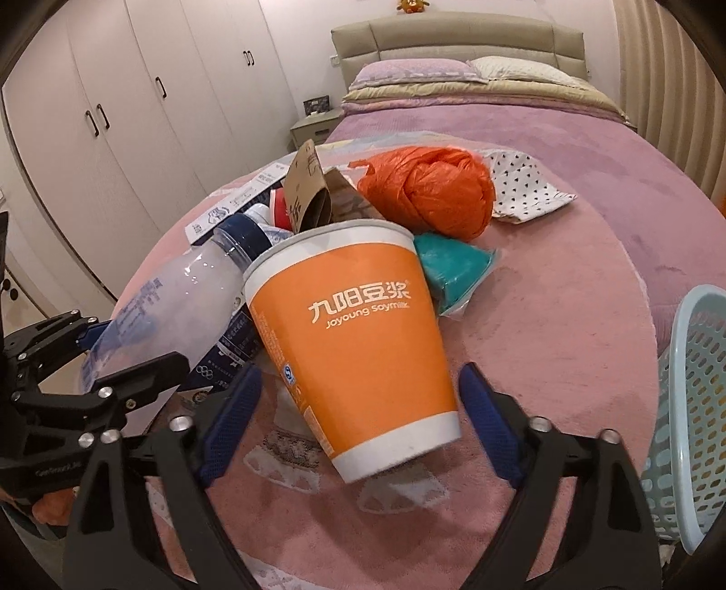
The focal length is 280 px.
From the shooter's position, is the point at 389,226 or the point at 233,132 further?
the point at 233,132

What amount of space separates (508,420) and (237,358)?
0.491ft

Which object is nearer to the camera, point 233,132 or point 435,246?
point 435,246

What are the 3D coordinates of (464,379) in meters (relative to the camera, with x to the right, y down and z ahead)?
(0.041, 0.033, 0.103)

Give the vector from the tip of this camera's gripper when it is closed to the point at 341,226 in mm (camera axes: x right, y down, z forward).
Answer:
(-12, -70, 3)

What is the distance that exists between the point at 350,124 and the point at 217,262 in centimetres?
124.1

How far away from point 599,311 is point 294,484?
0.200 metres

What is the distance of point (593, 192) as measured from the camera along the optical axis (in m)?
0.472

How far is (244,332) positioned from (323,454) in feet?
0.277

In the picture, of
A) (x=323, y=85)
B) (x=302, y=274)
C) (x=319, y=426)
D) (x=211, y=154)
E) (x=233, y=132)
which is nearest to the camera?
(x=319, y=426)

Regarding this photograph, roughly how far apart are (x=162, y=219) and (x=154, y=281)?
1.124m

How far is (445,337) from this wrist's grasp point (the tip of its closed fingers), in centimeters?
5.0

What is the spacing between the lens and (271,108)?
1614 millimetres

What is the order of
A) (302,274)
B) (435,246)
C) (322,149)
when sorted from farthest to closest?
(322,149), (435,246), (302,274)

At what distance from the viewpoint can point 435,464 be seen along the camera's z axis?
0.109m

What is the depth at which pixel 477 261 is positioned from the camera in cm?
14.7

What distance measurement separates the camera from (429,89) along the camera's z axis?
111.3cm

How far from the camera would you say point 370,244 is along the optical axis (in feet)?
0.419

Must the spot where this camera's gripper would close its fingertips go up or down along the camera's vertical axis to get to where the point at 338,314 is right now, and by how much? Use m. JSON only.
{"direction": "up", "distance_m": 0.029}

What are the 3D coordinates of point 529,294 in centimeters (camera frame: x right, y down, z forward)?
(10.1, 0.0, 14.8)

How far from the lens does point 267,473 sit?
0.122 meters

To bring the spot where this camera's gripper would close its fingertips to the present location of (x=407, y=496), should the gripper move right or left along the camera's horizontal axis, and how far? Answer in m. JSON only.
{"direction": "right", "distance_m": 0.019}

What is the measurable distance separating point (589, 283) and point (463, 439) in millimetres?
128

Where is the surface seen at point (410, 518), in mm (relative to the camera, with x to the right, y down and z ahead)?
(21, 100, 94)

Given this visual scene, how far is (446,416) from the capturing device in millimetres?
89

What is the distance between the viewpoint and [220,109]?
1.144 meters

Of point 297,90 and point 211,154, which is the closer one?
point 211,154
